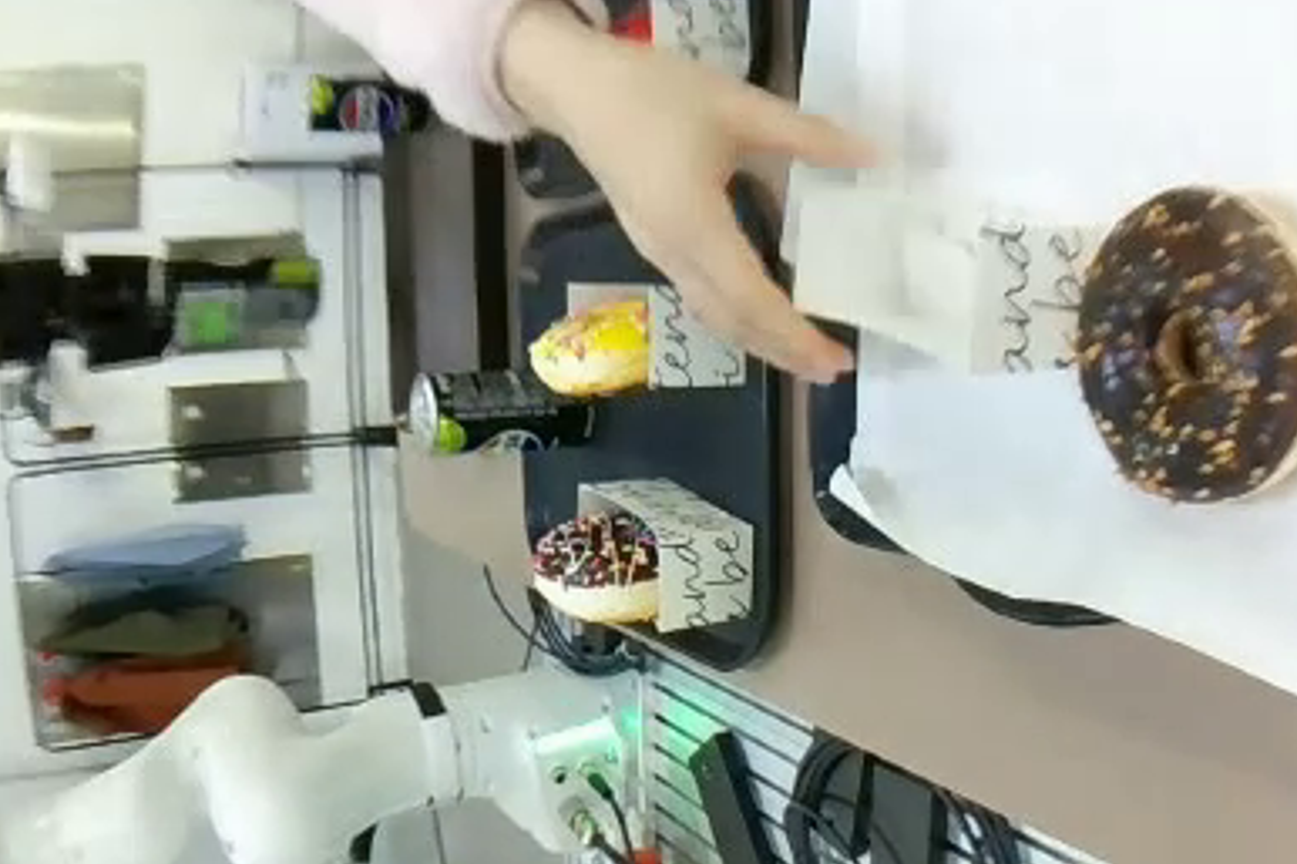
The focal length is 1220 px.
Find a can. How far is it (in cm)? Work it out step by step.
Pixel: (462, 408)
Opposite edges: (407, 414), (592, 406)
Size in the image = sqrt((592 - 407)**2 + (414 - 406)**2) = 185 px
Physical size ~ 12.0 cm
Distance = focal length * physical size / size in the image = 1220 * 12.0 / 185 = 79.1 cm
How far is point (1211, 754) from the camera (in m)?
0.384
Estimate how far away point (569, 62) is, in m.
0.456
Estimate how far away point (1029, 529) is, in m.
0.424
